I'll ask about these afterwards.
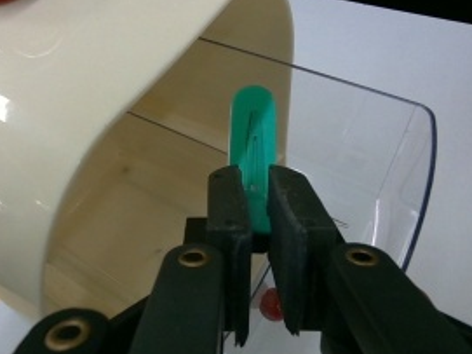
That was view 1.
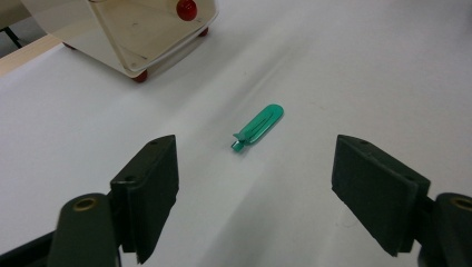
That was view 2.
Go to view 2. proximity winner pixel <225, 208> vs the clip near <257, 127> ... Pixel <225, 208>
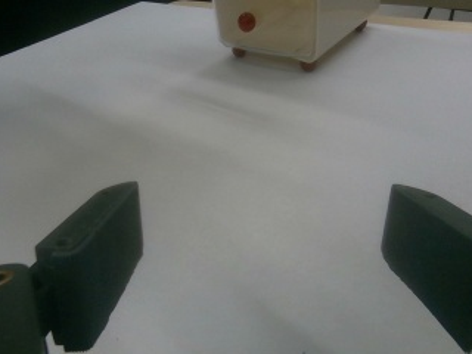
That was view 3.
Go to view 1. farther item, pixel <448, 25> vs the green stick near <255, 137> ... Pixel <448, 25>
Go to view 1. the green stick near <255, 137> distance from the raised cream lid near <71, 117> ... 6 centimeters
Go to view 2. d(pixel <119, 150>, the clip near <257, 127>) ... 11 centimeters
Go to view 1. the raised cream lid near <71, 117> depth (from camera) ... 8 centimeters
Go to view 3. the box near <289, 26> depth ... 32 centimeters
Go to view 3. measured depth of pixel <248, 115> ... 29 centimeters
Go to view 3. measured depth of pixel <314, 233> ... 18 centimeters
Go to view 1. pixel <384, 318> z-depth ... 6 centimeters
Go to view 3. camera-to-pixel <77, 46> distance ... 48 centimeters
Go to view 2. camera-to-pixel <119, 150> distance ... 20 centimeters
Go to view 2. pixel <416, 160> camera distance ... 17 centimeters
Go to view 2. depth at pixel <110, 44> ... 19 centimeters
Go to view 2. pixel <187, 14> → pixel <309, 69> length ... 12 centimeters
